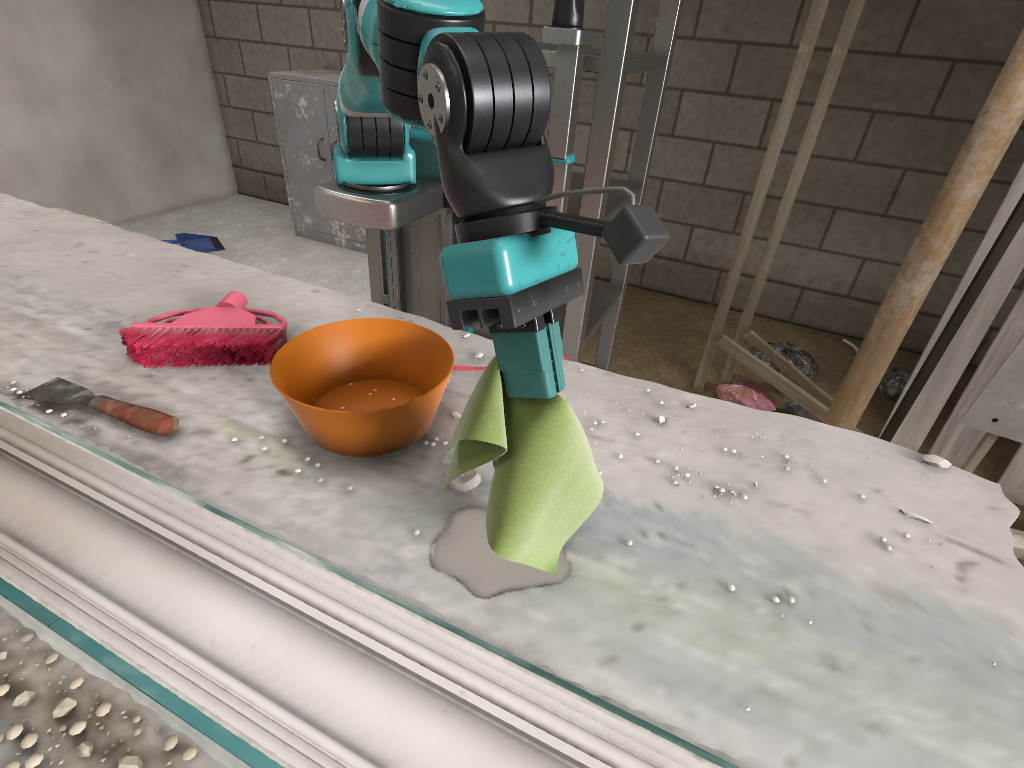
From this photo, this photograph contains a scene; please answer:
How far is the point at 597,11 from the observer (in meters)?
2.485

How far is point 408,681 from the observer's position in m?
0.378

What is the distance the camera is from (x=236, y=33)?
3364 millimetres

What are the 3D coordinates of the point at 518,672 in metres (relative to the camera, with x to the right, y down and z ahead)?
(0.005, 0.213, 0.394)

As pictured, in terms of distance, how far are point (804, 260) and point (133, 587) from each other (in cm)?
290.8

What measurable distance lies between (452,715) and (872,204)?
282.4cm

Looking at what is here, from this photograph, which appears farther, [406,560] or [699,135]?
[699,135]

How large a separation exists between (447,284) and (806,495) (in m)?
0.472

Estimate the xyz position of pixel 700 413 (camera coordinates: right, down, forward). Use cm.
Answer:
(24.6, 3.8, 69.6)

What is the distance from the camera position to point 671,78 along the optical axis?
98.01 inches

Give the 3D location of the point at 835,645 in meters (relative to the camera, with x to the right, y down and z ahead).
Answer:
(0.266, 0.215, 0.438)

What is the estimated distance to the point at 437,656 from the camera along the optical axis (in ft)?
1.275

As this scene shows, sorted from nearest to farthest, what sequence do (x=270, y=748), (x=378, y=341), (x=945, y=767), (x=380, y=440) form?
(x=270, y=748), (x=945, y=767), (x=380, y=440), (x=378, y=341)

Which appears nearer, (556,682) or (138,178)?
(556,682)

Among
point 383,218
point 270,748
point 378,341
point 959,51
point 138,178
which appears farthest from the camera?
point 138,178

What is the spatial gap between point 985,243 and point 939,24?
1035 mm

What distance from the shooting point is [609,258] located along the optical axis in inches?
119.74

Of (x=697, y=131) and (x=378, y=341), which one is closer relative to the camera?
(x=378, y=341)

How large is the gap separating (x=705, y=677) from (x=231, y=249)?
340.6cm

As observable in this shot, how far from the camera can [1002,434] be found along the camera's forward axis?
1424 mm

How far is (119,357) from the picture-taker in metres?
0.714

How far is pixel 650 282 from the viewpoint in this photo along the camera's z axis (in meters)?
3.008

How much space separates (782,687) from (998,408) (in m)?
1.468
